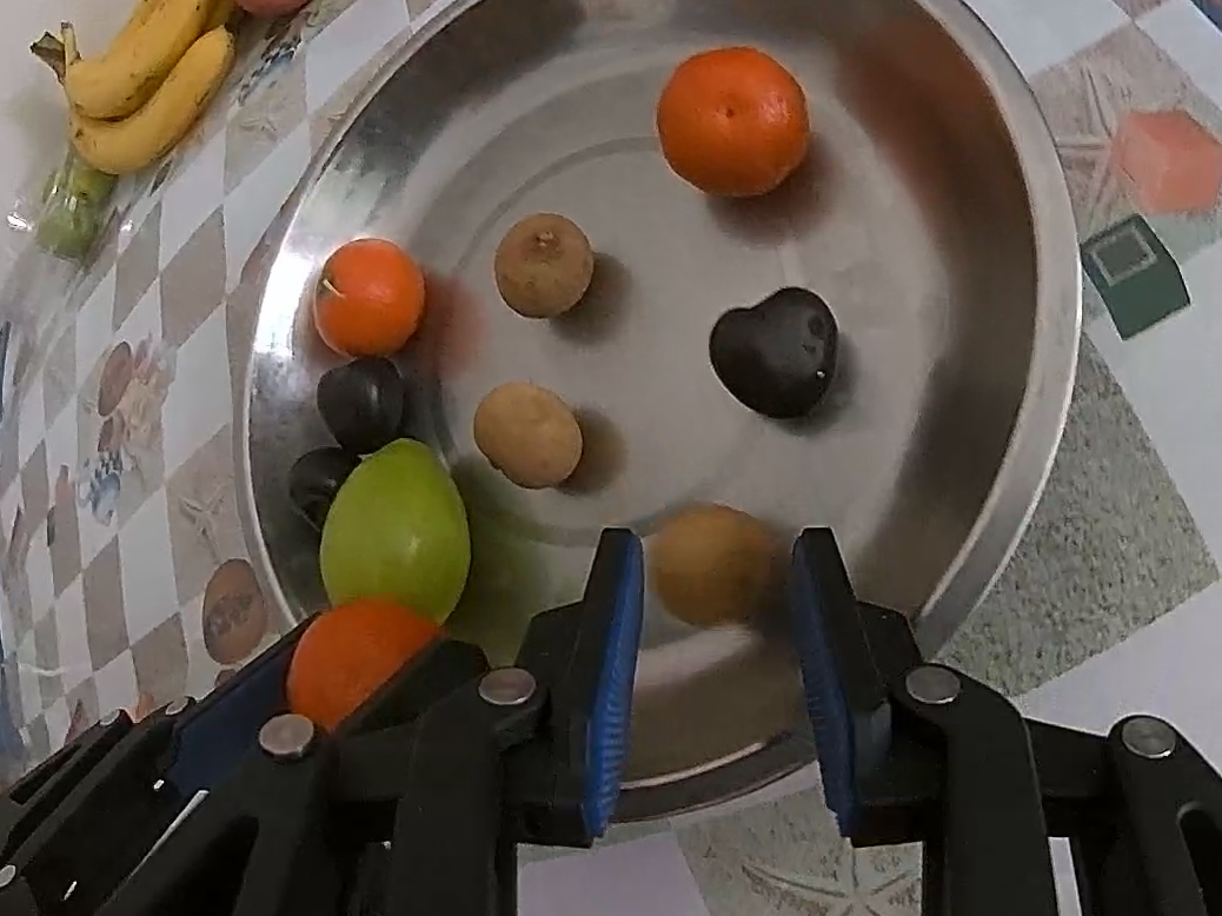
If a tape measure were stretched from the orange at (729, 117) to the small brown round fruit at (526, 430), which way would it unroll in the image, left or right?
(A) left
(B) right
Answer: A
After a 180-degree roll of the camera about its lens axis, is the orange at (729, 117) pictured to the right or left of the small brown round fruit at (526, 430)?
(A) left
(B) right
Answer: A
